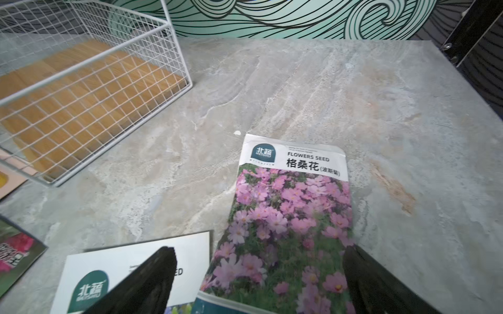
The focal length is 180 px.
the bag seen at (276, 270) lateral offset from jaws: 1.5 cm to the right.
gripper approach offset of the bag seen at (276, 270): 1.9 cm.
